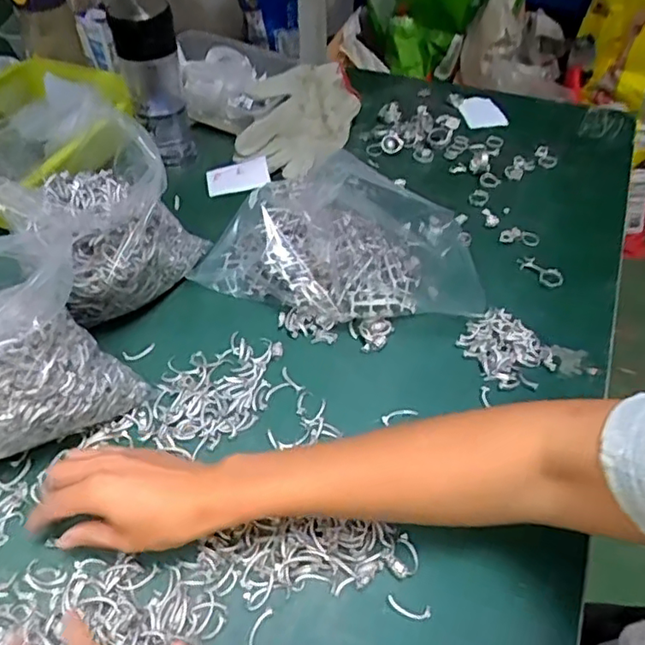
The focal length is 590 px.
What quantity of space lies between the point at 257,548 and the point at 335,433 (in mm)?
111

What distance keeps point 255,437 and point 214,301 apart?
6.50 inches

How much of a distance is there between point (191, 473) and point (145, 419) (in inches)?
5.10

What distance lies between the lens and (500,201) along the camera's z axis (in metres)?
0.68

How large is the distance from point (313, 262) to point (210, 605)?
306 mm

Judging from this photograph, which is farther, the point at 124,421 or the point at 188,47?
the point at 188,47

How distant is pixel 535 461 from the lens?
13.36 inches

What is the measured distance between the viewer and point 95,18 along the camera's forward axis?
2.523 feet

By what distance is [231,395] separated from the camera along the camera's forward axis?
51.3 cm

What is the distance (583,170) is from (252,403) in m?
0.52

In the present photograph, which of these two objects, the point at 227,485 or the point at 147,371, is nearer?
the point at 227,485

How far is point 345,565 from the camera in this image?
16.28 inches

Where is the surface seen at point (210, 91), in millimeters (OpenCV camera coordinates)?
(-150, -309, 791)

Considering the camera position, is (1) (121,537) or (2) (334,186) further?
(2) (334,186)

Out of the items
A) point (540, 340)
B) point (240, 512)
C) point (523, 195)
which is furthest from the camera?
point (523, 195)

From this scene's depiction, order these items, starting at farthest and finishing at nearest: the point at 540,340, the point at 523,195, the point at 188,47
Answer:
the point at 188,47 > the point at 523,195 > the point at 540,340

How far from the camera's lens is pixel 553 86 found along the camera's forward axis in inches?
67.84

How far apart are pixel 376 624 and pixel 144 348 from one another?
12.07 inches

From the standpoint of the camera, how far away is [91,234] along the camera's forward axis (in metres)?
0.49

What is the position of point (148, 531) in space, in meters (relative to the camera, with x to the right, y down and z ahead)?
(-0.109, 0.131, 0.372)

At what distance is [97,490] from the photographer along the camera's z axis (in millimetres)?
372

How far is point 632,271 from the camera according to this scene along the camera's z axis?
1.58 meters

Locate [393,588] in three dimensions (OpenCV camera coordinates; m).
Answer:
(0.049, 0.182, 0.405)
